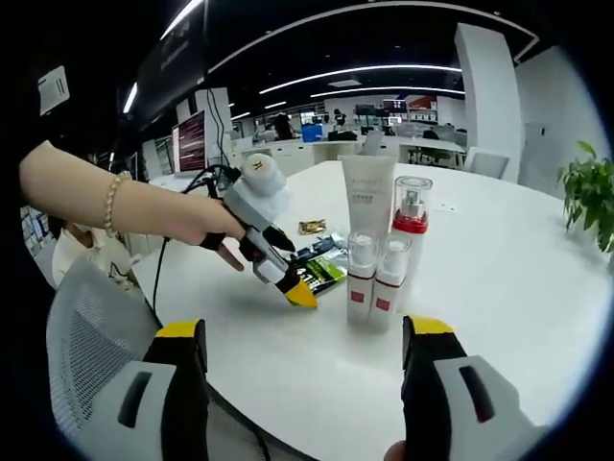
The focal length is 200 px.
How far off is the tube located at (367, 196) from point (293, 86)? Give it in m.
Answer: 6.161 meters
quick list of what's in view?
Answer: A white table with cosmetic bottles and a tube, some shiny packets, a hand holding a yellow-tipped device, a mesh chair, a green plant and an office behind.
Depth of the red-collared pump bottle located at (411, 216) from the viewer? Give it in m.
Answer: 0.185 meters
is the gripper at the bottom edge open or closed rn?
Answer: It's open, with the two jaws spread well apart.
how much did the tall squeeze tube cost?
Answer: Can't tell from a photo.
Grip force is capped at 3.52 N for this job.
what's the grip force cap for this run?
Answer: The grip force cap is 3.52 N.
